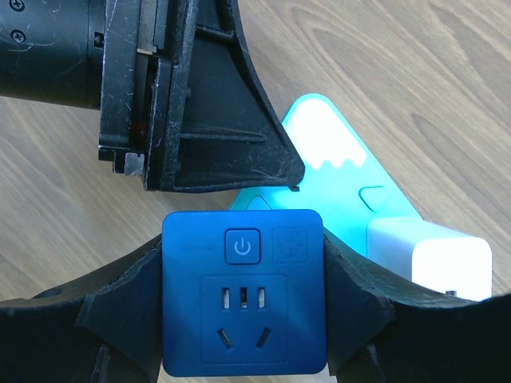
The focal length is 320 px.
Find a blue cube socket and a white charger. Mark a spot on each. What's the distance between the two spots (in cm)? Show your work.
Blue cube socket: pixel (243, 274), depth ≈ 11.1 cm
White charger: pixel (448, 261), depth ≈ 13.4 cm
Difference across the image ≈ 8.7 cm
Depth difference = 13.4 - 11.1 = 2.3 cm
Straight-line distance = √(difference across the image² + depth difference²) = √(8.7² + 2.3²) = 9.0 cm
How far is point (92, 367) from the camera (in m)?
0.070
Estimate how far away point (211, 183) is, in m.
0.132
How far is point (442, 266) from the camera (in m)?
0.134
